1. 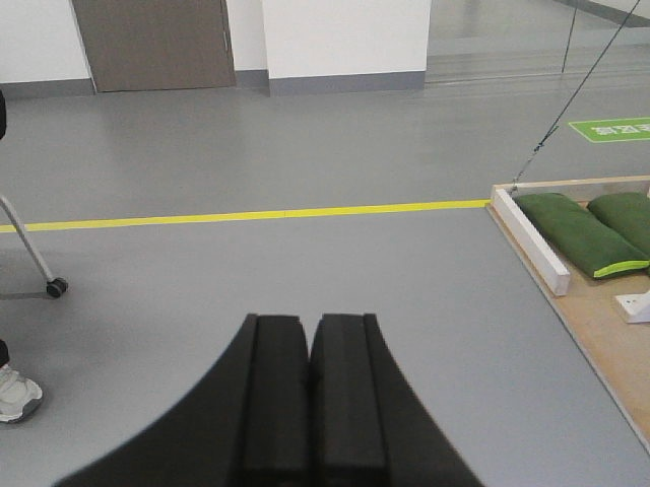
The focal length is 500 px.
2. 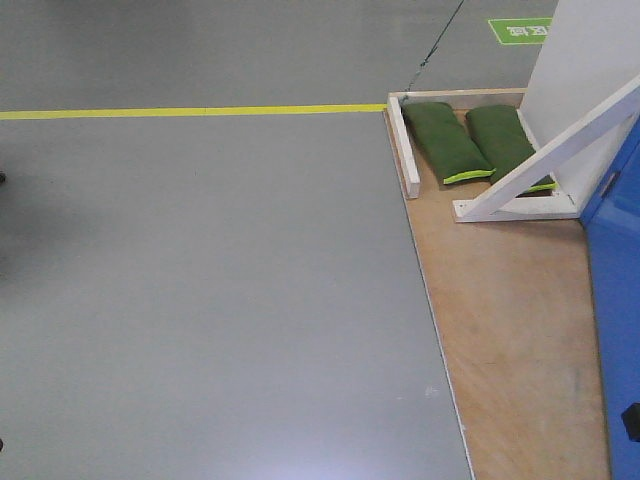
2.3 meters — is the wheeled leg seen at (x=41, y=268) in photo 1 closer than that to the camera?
yes
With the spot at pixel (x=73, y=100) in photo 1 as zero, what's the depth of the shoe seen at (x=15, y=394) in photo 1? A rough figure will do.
-2.2 meters
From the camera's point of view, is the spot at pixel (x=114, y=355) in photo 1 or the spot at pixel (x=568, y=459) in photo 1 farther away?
the spot at pixel (x=114, y=355) in photo 1
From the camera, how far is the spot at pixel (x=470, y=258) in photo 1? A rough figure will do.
1.6 meters
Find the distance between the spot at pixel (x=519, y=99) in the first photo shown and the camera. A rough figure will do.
2.8 meters
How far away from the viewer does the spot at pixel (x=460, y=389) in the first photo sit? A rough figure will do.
1.2 meters
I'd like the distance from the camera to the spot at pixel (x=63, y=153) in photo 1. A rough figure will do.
2.5 meters
